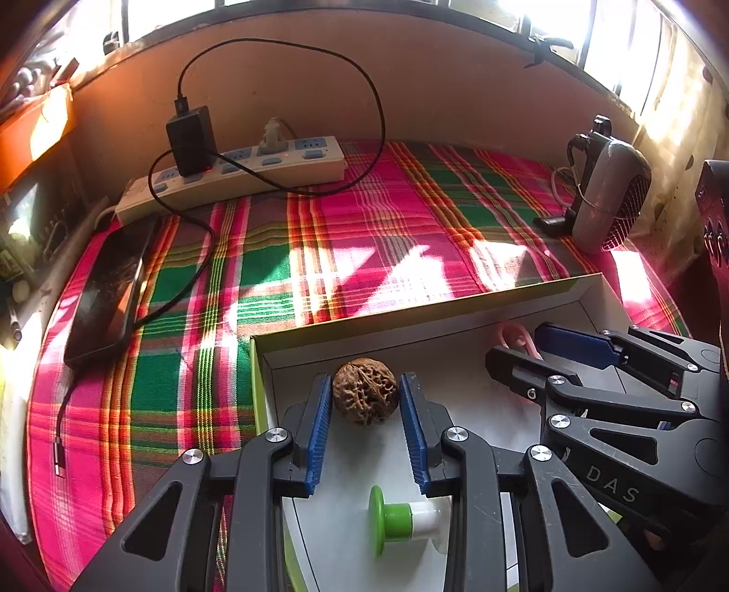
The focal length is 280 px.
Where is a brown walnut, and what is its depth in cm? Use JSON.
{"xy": [365, 390], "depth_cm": 11.0}
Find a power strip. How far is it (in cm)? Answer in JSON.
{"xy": [237, 171], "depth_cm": 22.6}
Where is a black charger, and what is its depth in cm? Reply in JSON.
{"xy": [189, 139], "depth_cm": 19.4}
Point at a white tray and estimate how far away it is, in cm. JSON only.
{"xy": [456, 314], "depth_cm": 14.2}
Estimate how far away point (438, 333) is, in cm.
15.3
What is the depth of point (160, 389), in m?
0.128
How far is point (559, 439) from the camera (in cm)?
6.3
